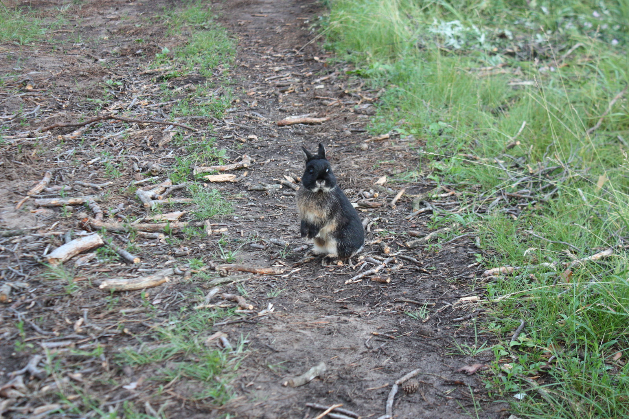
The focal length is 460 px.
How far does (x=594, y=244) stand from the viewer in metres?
4.84

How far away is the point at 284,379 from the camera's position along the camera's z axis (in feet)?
10.0

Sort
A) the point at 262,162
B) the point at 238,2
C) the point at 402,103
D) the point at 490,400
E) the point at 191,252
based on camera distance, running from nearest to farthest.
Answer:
the point at 490,400
the point at 191,252
the point at 262,162
the point at 402,103
the point at 238,2

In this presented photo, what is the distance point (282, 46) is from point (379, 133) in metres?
3.71

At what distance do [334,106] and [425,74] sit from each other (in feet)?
5.67

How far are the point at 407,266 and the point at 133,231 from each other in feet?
8.64

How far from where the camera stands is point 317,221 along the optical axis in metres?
4.55

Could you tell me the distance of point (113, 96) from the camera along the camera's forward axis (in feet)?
22.0

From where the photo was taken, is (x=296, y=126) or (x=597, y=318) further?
(x=296, y=126)

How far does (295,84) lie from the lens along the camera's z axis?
328 inches

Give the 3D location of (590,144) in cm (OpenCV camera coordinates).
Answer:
(392, -92, 659)

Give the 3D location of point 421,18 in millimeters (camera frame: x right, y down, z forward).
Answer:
(2269, -4043, 9844)

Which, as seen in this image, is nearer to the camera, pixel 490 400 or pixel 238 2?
pixel 490 400

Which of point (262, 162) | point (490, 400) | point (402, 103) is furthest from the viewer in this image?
point (402, 103)

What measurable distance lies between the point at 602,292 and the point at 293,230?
2.90 meters

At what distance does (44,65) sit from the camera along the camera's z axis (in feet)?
22.7

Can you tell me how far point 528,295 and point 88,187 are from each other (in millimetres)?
4375

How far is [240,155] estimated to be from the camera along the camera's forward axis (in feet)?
20.2

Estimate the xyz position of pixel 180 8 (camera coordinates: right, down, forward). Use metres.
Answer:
(-2.86, -4.31, 9.93)

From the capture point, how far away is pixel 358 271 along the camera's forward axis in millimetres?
4543

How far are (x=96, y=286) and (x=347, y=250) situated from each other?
225 cm

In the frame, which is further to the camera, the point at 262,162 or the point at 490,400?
the point at 262,162

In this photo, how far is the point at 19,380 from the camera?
8.57 feet
